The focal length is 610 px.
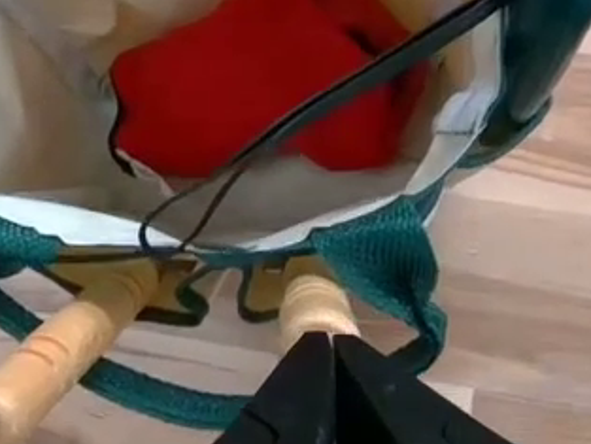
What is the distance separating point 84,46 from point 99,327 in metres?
0.161

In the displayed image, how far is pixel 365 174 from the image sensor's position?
29.1 centimetres

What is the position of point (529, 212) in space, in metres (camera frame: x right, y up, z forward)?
(0.111, 0.004, 0.293)

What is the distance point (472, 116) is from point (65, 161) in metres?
0.178

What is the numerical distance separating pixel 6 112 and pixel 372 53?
0.147m

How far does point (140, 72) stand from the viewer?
0.270 metres

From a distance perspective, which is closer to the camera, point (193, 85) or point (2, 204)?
point (2, 204)

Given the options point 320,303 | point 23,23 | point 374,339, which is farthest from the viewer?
point 374,339

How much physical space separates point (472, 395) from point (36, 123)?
0.227 meters

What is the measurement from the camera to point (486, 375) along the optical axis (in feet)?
0.945

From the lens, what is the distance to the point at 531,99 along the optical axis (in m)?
0.172

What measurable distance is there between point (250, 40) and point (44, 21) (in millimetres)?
82

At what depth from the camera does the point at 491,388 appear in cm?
28.7

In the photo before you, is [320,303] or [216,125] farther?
[216,125]

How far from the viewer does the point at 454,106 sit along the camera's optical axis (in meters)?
0.170

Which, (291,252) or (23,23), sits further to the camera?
(23,23)

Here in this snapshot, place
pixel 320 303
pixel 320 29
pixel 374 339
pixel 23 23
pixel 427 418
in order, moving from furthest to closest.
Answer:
pixel 374 339 > pixel 320 29 > pixel 23 23 > pixel 320 303 > pixel 427 418

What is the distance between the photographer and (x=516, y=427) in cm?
28.4

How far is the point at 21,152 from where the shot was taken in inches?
9.30

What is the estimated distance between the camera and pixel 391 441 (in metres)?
0.068

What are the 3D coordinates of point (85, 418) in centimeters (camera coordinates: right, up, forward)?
(-10.6, -10.0, 30.4)

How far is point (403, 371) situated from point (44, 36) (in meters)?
0.217

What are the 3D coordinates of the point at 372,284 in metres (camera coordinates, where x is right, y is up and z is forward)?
(0.019, -0.015, 0.148)
